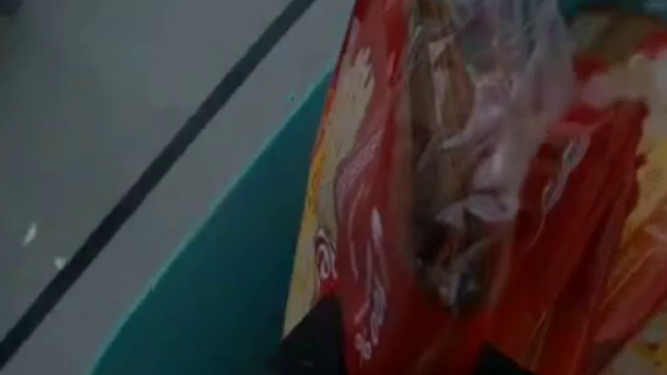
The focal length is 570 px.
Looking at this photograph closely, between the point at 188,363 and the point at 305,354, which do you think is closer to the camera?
the point at 305,354

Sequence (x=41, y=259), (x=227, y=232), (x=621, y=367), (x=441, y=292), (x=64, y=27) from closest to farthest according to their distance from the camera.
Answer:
(x=441, y=292) → (x=621, y=367) → (x=227, y=232) → (x=41, y=259) → (x=64, y=27)

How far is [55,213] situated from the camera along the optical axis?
1412 mm

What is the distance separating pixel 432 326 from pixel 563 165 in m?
0.065

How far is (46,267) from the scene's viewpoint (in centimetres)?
133.3

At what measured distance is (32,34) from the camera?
1.830 m

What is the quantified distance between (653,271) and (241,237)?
4.95 inches

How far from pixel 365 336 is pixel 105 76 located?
1.691 metres

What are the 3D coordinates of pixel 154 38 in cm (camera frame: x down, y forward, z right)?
(-41.1, 160.7, -49.5)

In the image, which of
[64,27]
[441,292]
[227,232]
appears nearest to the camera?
[441,292]

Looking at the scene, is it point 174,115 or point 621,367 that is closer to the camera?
point 621,367

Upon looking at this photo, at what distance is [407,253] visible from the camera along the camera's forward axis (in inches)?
2.67

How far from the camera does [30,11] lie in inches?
74.61

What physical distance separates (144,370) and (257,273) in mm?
50

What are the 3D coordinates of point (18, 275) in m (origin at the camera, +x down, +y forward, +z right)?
(0.212, 1.356, -0.761)

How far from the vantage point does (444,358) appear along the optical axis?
0.225 feet

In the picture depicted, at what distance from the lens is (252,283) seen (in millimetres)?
203

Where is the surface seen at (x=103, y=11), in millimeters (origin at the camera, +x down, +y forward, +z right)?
(-530, 1755, -696)

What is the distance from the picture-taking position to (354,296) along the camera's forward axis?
75 mm

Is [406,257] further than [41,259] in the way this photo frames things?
No

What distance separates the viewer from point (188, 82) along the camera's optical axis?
57.68 inches

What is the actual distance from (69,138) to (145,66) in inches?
11.04

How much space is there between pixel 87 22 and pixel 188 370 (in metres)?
1.804
